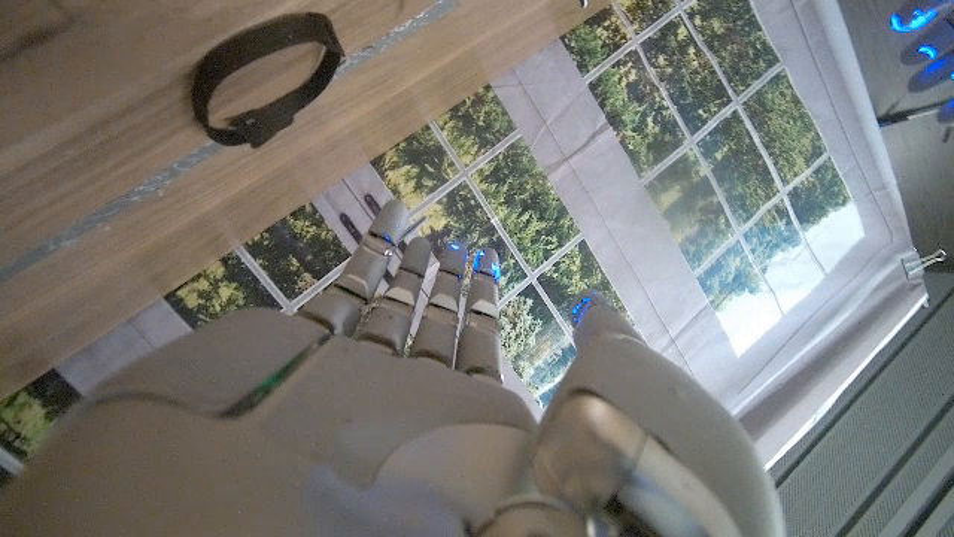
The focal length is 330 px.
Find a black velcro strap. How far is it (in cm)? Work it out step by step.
Position in the image: (269, 75)
Edges: (201, 123), (333, 28)
Size in the image = sqrt((333 - 201)^2 + (123 - 28)^2) = 163 px
Actual size: about 9.4 cm
Distance = focal length * actual size / size in the image = 330 * 9.4 / 163 = 19.0 cm
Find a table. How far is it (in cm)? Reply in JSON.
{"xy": [90, 149], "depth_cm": 17.1}
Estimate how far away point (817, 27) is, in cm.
65.9
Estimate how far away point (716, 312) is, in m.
0.65
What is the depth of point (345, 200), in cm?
49.2
